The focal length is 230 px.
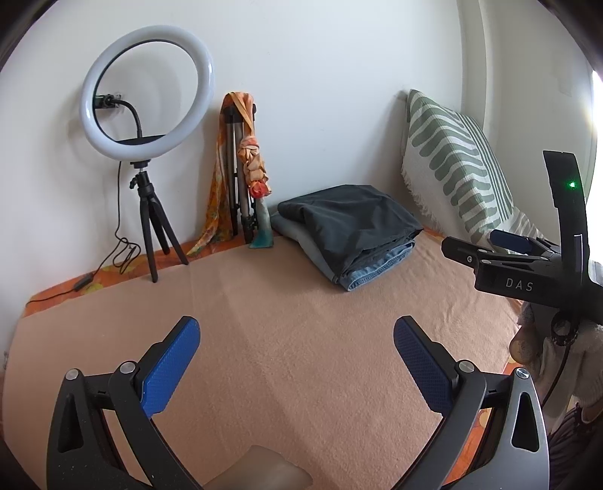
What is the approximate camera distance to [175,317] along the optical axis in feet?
1.051

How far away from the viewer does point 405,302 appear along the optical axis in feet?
1.187

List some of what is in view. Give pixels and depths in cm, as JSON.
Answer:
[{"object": "black tripod", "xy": [145, 186], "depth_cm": 33.1}, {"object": "orange scarf", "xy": [256, 171], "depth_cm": 40.9}, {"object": "green-striped pillow", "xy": [453, 158], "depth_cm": 52.2}, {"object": "peach blanket", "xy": [282, 340], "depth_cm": 30.1}]

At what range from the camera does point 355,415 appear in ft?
0.679

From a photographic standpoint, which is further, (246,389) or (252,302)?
(252,302)

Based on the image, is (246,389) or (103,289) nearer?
(246,389)

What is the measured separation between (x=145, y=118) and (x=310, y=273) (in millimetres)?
453

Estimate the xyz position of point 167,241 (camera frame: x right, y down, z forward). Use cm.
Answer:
(-30.5, -1.9, 48.3)

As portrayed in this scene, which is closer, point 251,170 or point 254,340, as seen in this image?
point 254,340

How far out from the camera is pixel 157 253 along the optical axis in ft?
1.530

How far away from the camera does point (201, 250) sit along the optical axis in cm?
47.2

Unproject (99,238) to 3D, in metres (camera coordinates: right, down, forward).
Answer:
(-0.452, -0.026, 0.384)

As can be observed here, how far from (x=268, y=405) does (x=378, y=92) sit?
30.40 inches

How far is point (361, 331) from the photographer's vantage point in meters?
0.312

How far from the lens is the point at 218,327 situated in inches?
12.34

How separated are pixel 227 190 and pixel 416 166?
0.555 metres

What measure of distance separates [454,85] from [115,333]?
1.388 meters

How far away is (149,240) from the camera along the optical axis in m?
0.363
